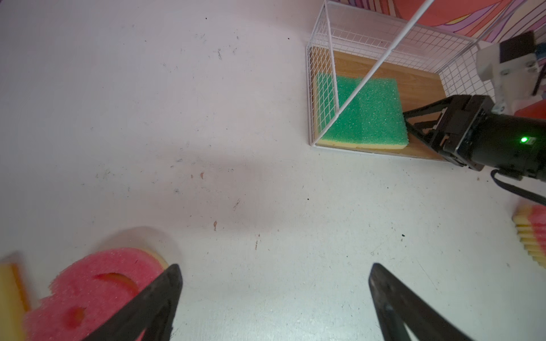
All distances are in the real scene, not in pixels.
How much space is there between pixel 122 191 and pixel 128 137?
67mm

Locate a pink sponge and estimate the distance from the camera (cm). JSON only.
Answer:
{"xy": [88, 289], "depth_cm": 16.5}

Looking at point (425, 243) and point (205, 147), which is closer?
point (205, 147)

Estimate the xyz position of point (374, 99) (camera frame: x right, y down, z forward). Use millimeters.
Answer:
(166, -106, 315)

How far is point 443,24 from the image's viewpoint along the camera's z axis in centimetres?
51.1

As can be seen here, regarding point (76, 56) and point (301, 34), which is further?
point (301, 34)

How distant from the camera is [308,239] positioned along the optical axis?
252 mm

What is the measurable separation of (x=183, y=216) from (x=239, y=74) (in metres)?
0.224

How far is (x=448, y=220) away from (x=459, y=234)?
0.99 inches

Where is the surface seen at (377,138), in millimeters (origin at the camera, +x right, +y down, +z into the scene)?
(157, -41, 291)

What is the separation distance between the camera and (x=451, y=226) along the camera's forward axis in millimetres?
304

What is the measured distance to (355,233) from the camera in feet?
0.880

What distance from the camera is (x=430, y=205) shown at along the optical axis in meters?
0.310

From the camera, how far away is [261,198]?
255 mm

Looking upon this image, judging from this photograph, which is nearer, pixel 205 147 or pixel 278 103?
pixel 205 147

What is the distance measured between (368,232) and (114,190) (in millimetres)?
334

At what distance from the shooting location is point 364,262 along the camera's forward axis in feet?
0.844

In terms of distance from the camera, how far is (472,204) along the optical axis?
327 millimetres
